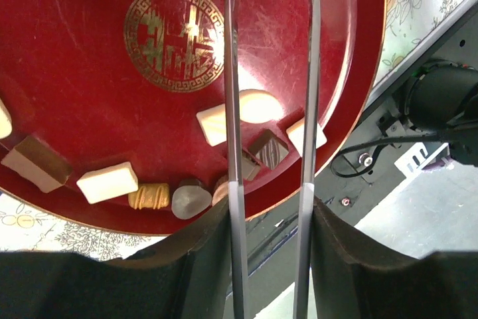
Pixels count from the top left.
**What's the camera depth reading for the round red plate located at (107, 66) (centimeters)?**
19.2 cm.

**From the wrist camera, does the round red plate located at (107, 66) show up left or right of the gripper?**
Left.

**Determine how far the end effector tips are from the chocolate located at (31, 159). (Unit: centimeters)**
16.4 cm.

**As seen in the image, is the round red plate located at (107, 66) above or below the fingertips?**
Above.

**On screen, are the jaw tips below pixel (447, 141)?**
Yes.

